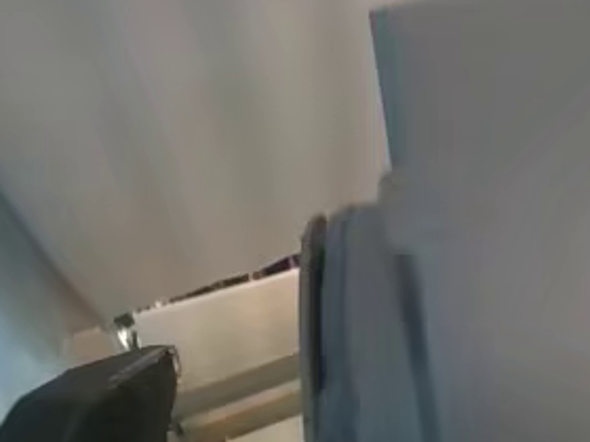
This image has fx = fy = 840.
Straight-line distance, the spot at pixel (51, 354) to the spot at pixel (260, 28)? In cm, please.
31.9 centimeters
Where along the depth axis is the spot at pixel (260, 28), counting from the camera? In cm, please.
70.9 centimeters
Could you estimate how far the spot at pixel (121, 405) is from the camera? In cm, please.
8.7 centimeters
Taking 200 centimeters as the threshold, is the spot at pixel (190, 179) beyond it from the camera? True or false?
False
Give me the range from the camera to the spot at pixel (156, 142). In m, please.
0.781 meters
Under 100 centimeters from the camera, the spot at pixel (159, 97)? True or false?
True
